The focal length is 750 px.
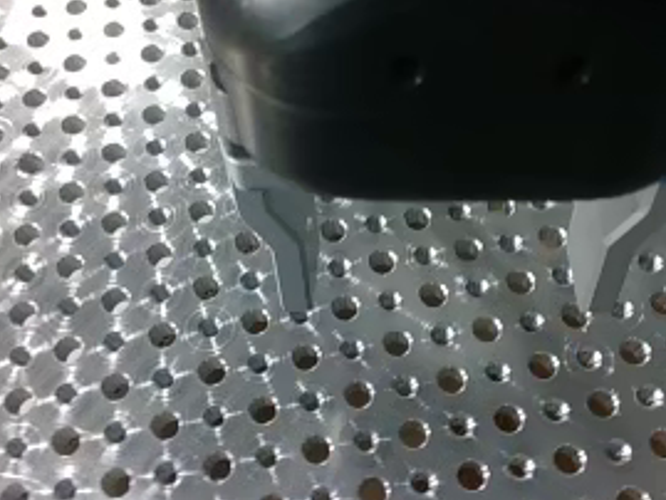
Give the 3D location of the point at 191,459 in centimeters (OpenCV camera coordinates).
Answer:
(-4.0, 6.0, 22.1)

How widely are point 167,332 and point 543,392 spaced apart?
118 mm

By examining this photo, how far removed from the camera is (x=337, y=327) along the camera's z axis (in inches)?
9.24

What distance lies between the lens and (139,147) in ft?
0.889

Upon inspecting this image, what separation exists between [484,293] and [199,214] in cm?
10.0

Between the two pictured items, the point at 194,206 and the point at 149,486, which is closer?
the point at 149,486

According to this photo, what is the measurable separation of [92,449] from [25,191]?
0.094 m

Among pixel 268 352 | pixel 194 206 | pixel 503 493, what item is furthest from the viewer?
pixel 194 206

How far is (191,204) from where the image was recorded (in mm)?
259

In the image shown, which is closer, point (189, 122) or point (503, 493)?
point (503, 493)

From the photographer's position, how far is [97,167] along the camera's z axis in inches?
10.57

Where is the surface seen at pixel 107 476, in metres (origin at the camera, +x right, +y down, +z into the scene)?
(-0.064, 0.065, 0.221)

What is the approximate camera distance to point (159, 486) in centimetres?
21.8

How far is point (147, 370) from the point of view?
234 millimetres

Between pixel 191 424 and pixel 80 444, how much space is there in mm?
32

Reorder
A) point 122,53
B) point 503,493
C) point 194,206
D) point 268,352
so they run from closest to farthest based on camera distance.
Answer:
1. point 503,493
2. point 268,352
3. point 194,206
4. point 122,53

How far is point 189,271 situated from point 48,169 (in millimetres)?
66

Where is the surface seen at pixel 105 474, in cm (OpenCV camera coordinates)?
(-6.5, 6.4, 22.1)

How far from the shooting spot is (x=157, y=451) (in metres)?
0.223

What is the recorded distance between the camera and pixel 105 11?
30.1 cm

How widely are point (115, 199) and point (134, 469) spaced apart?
9.1 centimetres

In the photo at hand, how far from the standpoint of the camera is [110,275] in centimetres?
24.9
